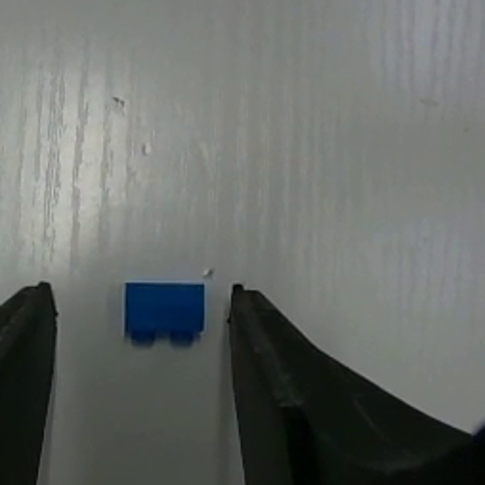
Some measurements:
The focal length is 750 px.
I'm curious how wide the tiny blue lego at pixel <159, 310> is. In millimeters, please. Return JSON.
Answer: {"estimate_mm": 10}
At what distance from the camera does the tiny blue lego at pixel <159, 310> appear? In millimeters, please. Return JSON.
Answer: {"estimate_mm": 147}
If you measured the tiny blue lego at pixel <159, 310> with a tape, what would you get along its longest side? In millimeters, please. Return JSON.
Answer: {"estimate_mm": 16}
